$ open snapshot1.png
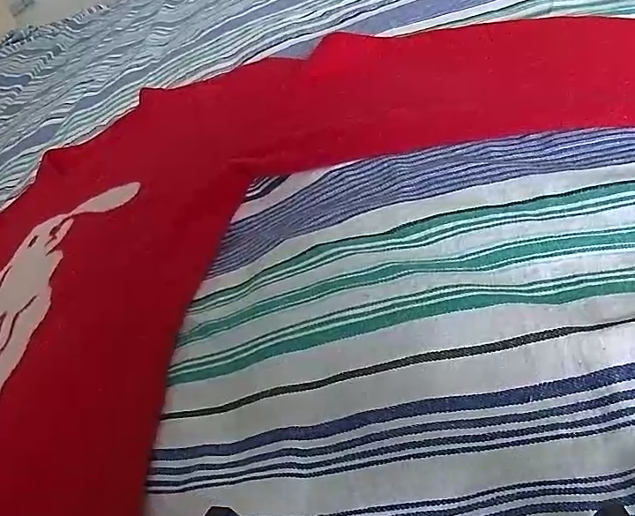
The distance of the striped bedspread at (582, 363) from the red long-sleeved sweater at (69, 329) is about 9 inches.
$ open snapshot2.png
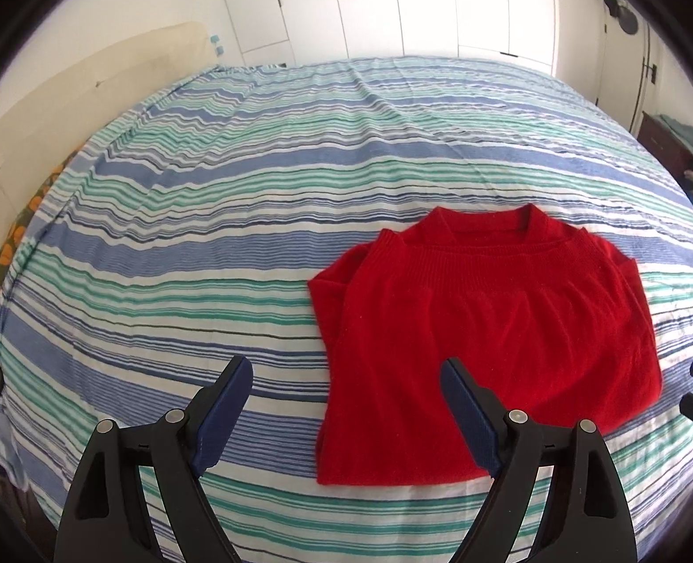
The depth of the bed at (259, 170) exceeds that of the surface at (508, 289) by 7 inches.
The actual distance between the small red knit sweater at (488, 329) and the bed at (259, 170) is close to 16 inches.
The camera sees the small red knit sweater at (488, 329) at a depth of 8 inches.
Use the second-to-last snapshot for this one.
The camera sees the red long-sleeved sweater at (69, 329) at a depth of 10 inches.
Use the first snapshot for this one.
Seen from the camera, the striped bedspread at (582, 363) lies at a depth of 5 inches.
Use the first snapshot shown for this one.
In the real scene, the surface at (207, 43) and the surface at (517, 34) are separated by 15 inches, point to point.
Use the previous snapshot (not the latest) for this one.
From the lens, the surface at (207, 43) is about 22 inches away.
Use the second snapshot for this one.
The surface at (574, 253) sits 9 inches from the camera.
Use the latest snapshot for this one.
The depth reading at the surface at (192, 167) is 18 inches.
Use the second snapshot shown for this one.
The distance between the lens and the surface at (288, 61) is 57 inches.
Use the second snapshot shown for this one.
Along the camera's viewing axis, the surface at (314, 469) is 7 inches out.
